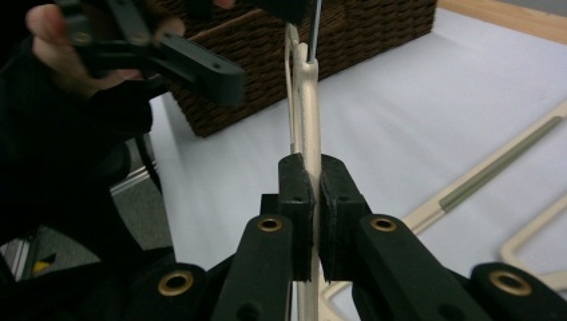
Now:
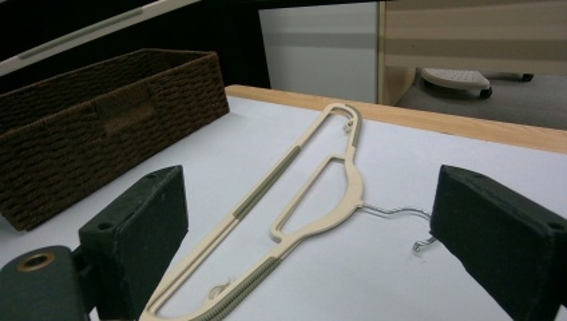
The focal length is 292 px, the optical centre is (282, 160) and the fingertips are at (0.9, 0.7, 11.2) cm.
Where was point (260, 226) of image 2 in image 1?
[480, 235]
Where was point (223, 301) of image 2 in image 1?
out of view
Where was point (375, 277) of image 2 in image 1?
out of view
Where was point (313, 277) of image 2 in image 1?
out of view
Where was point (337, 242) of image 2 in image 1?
out of view
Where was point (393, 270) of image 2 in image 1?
out of view
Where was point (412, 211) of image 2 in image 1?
out of view
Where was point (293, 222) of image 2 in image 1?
[538, 249]
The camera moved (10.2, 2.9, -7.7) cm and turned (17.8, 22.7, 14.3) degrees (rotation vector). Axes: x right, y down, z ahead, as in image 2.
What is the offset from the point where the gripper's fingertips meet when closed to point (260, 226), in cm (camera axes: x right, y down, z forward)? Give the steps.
In image 1: (480, 235)
Lens distortion: small
Without the rotation = (480, 235) rotated by (-17.8, -22.7, -14.3) degrees = (374, 283)
Disparity in x = 374 − 260 = 114 px
Pixels from centre = 374 − 282 = 92 px
Depth = (focal length × move right − pixels from centre × move ahead) ÷ disparity = (292 × 10.2 − 92 × (-7.7)) ÷ 114 = (2978.4 − (-708.4)) ÷ 114 = 3686.8 ÷ 114 = 32.3 cm
Right of the camera = (x − centre x) × depth ÷ focal length = (260 − 282) × 32.3 ÷ 292 = -2.4 cm
Down from the camera = (y − centre y) × depth ÷ focal length = (226 − 160) × 32.3 ÷ 292 = 7.3 cm
From the fingertips = (right, down, depth) − fingertips = (-2.4, 7.3, 32.3) − (0.9, 0.7, 11.2) = (-3.3, 6.6, 21.1) cm
Between the fingers? no
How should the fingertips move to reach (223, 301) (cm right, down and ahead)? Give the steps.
In image 1: out of view, so can't triangulate
Depth by eye ≈ 24.9 cm
Right of the camera ≈ -5.1 cm
Down from the camera ≈ 12.2 cm
From the fingertips = (right, down, depth) − fingertips = (-5.1, 12.2, 24.9) − (0.9, 0.7, 11.2) = (-6.0, 11.5, 13.7) cm
Between the fingers? no
